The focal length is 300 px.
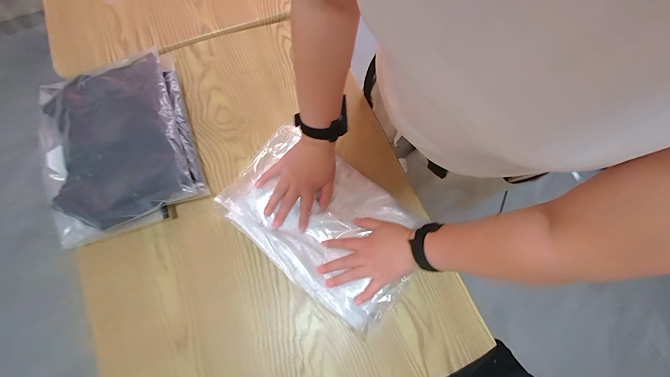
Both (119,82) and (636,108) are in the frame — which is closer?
(636,108)

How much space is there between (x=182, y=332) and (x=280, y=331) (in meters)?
0.157

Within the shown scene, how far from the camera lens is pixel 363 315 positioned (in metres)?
0.475

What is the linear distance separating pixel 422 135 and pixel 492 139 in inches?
6.03

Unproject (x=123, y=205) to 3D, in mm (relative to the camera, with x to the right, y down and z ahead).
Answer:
(-340, 27, 484)

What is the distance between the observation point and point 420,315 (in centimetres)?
50.6

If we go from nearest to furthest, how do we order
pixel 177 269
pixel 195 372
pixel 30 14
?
pixel 195 372, pixel 177 269, pixel 30 14

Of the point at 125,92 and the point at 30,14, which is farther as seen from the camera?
the point at 30,14

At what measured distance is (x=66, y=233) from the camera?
0.473 meters

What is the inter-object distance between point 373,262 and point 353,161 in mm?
210

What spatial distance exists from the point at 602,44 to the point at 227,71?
0.631 metres

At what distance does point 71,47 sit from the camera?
0.652 meters

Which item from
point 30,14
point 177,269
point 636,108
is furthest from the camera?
point 30,14

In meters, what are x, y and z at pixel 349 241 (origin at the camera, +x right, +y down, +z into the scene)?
(0.024, 0.087, 0.491)

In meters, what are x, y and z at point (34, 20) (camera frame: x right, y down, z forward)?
(-1.572, -0.879, 1.573)

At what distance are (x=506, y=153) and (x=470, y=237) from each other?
133 mm

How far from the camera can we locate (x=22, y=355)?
107.3 centimetres

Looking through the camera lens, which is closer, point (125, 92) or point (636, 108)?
point (636, 108)

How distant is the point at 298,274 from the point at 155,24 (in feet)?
2.065

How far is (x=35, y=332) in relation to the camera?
111.8 cm

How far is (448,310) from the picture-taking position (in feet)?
1.678

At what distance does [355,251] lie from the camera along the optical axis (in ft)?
1.569

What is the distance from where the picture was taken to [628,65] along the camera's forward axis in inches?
5.70
